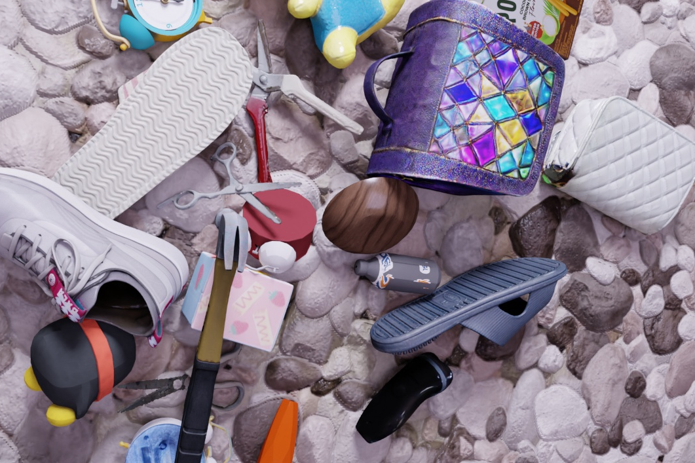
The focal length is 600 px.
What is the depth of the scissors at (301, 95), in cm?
70.7
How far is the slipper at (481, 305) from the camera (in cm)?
76.4
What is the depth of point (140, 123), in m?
0.64
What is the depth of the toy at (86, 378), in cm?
63.8
